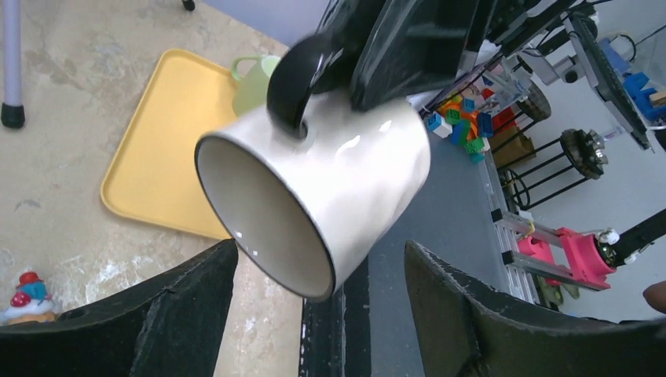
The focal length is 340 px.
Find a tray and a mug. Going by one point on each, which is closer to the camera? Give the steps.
Tray: at (151, 188), depth ≈ 43.2 cm
Mug: at (311, 194), depth ≈ 11.5 cm
Comparison: 11.5 < 43.2
Closer to the camera: mug
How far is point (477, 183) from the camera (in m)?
0.89
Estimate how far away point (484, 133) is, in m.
0.89
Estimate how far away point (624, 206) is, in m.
2.02
